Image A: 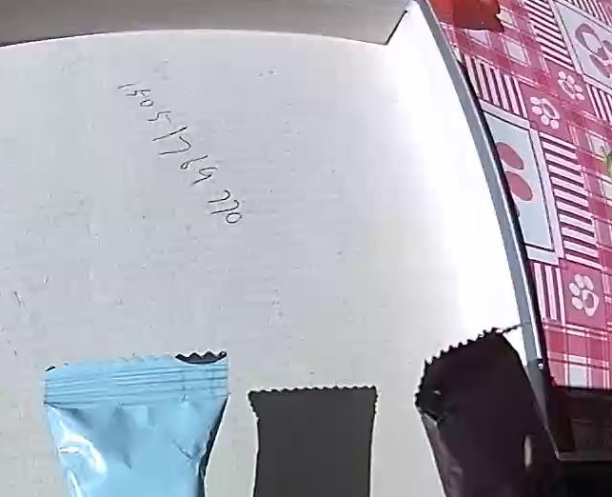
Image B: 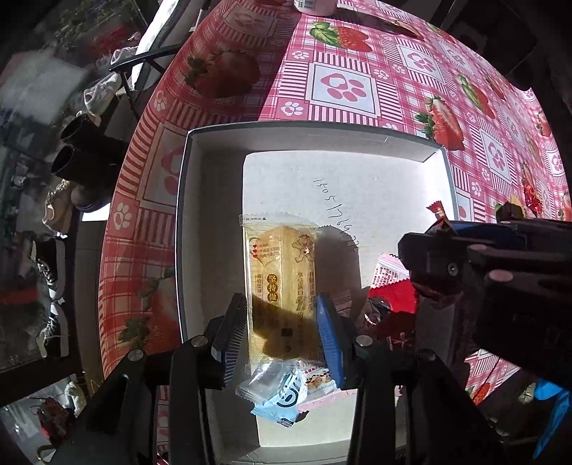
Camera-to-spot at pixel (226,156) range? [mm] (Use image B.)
175 millimeters
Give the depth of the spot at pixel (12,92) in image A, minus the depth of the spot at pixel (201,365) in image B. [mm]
125 millimeters
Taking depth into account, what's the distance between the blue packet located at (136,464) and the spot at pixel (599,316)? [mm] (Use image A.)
237 millimeters
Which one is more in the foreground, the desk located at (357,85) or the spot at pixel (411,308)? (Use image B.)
the spot at pixel (411,308)
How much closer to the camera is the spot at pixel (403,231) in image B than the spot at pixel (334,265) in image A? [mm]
35 millimeters
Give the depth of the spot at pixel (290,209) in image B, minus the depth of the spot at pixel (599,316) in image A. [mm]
-87 millimeters
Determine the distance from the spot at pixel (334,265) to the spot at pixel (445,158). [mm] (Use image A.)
66 millimeters
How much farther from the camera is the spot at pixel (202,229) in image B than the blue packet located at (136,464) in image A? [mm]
69 millimeters
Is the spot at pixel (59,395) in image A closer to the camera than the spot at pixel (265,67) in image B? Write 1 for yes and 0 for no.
1
